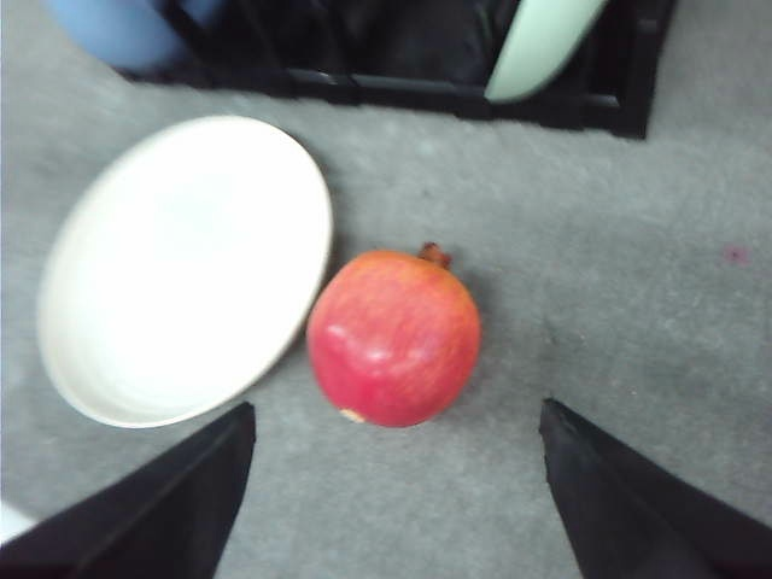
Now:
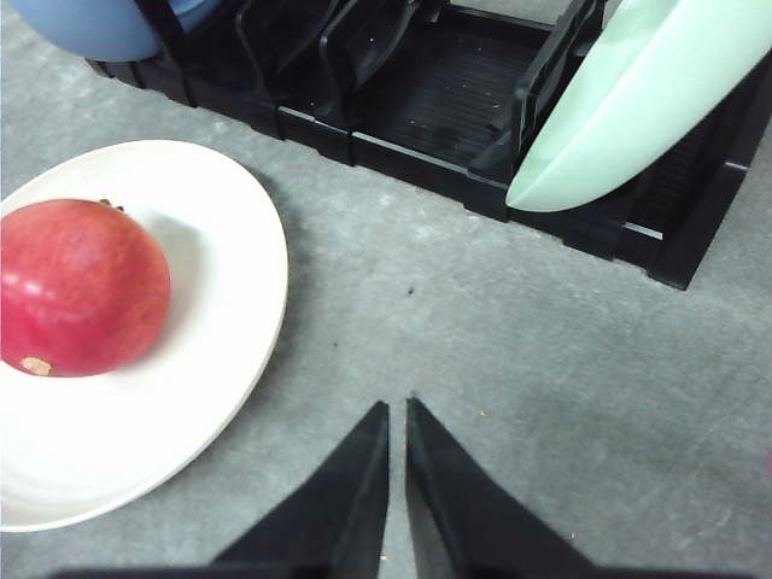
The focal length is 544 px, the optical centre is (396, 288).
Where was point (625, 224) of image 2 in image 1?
[585, 97]
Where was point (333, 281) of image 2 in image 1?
[363, 201]
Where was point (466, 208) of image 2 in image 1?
[457, 116]
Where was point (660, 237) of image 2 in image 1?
[614, 100]
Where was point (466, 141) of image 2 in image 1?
[447, 60]
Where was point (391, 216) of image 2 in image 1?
[398, 139]
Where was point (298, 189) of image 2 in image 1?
[317, 136]
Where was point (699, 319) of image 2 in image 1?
[658, 159]
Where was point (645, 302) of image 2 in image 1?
[614, 156]
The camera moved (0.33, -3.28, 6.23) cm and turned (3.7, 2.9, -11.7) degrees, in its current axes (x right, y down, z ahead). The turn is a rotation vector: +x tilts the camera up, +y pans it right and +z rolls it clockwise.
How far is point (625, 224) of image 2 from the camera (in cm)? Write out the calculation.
In image 1: (585, 97)
Lens distortion: small
With the camera's turn undone = (585, 97) rotated by (-3.7, -2.9, 11.7) degrees = (582, 176)
Shift in y = 176 − 224 = -48 px
Pixels from centre = 176 − 288 = -112 px
Depth = (focal length × move down − pixels from centre × move ahead) / shift = (544 × (-3.28) − (-112) × 6.23) / (-48) = (-1784.32 − (-697.76)) / (-48) = -1086.56 / (-48) = 22.6 cm
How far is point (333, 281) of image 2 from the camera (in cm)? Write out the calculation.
In image 1: (363, 201)
Lens distortion: small
With the camera's turn undone = (363, 201) rotated by (-3.7, -2.9, 11.7) degrees = (351, 229)
Shift in y = 229 − 281 = -52 px
Pixels from centre = 229 − 288 = -59 px
Depth = (focal length × move down − pixels from centre × move ahead) / shift = (544 × (-3.28) − (-59) × 6.23) / (-52) = (-1784.32 − (-367.57)) / (-52) = -1416.75 / (-52) = 27.2 cm
